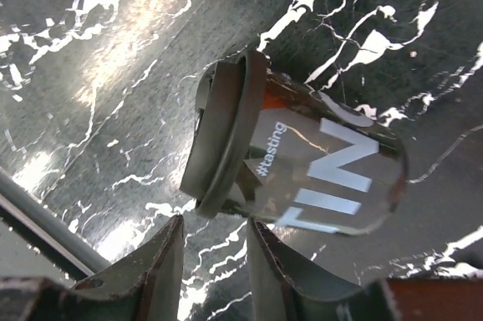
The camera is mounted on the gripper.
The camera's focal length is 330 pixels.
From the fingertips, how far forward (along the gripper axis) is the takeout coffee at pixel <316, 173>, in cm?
1.6 centimetres
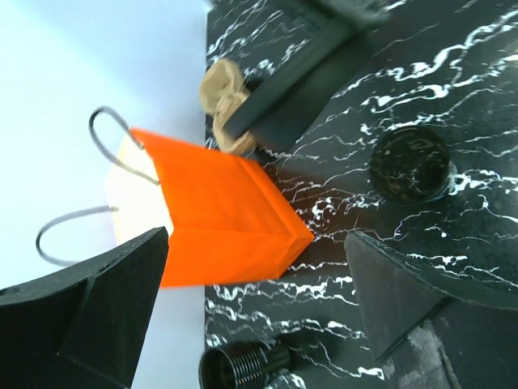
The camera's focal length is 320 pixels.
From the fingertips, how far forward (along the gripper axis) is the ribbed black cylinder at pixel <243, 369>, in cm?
2.2 centimetres
